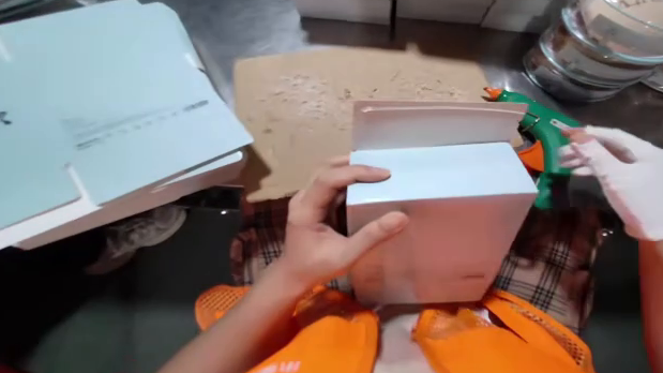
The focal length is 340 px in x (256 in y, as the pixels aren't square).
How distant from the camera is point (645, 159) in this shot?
0.729ft

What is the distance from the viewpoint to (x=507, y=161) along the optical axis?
0.25 m

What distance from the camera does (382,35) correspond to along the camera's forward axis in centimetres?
47.6

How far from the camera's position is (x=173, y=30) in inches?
16.75

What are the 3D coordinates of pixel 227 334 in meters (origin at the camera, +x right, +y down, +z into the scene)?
(-0.071, 0.145, 0.348)

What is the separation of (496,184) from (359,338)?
7.79 inches

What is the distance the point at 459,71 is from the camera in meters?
0.42

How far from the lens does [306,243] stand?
283 mm

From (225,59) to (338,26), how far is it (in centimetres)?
18.2

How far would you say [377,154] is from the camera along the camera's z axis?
27.1 cm

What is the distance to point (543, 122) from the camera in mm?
358

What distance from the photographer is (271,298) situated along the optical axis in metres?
0.33

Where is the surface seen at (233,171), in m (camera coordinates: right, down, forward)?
(-0.106, -0.026, 0.440)

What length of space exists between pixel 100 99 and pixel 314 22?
29.6cm

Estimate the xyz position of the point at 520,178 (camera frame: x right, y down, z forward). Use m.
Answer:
(0.139, -0.002, 0.237)
